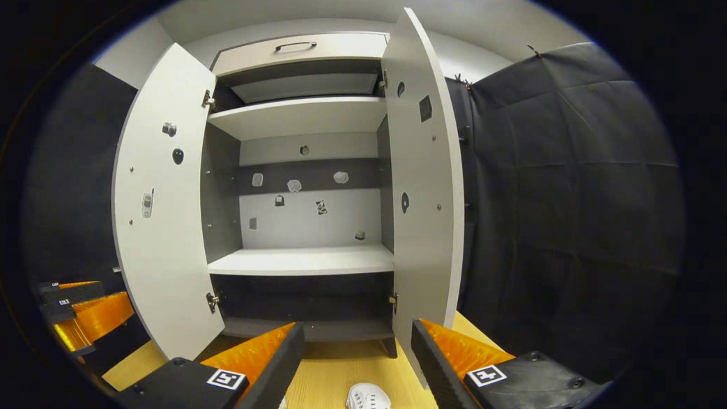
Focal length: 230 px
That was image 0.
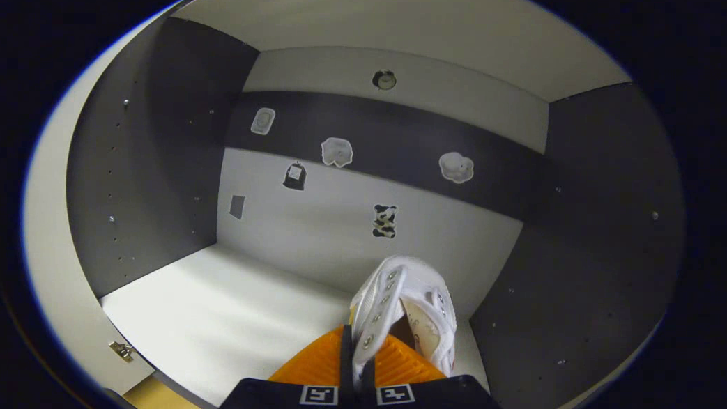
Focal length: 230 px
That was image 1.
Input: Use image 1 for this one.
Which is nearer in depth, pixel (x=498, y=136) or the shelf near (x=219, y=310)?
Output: Going with the shelf near (x=219, y=310).
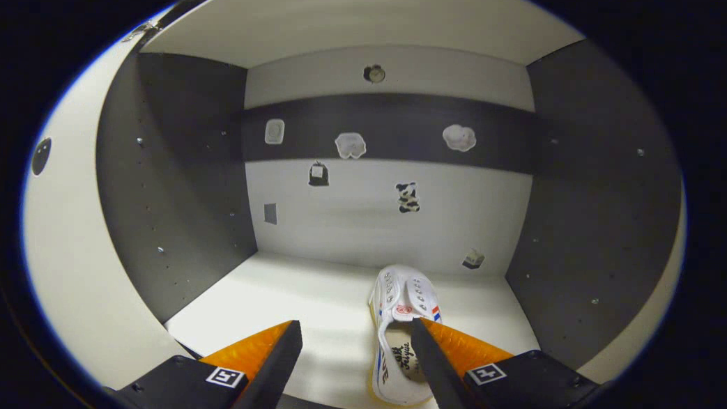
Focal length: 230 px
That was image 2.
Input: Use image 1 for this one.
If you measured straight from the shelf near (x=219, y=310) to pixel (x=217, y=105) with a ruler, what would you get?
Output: I'd say 34.2 centimetres.
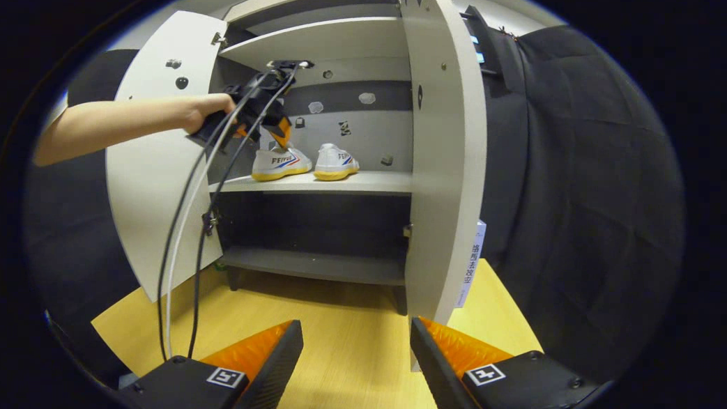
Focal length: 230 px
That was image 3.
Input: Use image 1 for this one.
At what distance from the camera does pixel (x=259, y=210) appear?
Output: 32.7 centimetres.
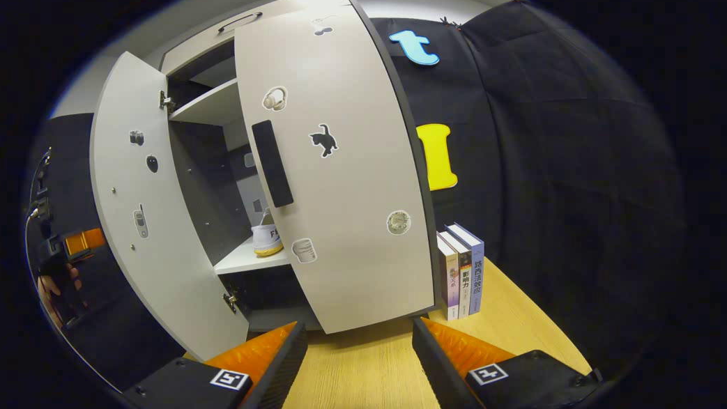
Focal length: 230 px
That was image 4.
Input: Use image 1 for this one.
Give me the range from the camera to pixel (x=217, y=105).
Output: Depth: 26.2 centimetres.
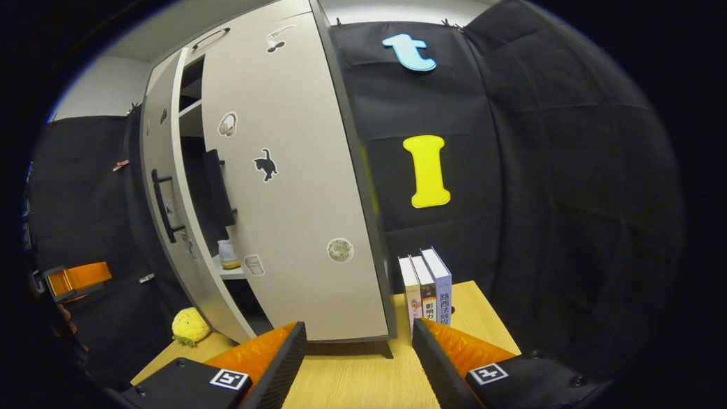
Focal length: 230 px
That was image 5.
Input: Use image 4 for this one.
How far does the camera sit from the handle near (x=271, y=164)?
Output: Its depth is about 30.5 centimetres.
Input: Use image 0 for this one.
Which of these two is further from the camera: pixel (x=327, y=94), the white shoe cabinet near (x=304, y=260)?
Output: Pixel (x=327, y=94).
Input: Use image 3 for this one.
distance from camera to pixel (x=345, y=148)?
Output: 64.3 centimetres, roughly.
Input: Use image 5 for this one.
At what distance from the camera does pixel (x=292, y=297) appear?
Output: Roughly 36.1 centimetres from the viewpoint.
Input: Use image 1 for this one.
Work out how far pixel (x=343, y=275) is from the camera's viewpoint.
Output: Depth: 32.2 centimetres.
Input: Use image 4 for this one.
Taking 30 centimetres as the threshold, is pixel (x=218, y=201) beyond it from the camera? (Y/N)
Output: Y
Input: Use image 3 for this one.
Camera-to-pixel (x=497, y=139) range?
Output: 74.9 centimetres or so.
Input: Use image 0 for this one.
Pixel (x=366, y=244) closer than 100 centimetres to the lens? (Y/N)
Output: Y
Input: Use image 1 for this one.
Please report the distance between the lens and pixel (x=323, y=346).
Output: 9.8 centimetres.
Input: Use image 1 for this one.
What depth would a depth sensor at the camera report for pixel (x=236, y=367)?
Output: I'd estimate 13.0 centimetres.
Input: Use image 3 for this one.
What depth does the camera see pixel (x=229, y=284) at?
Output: Around 50.0 centimetres.
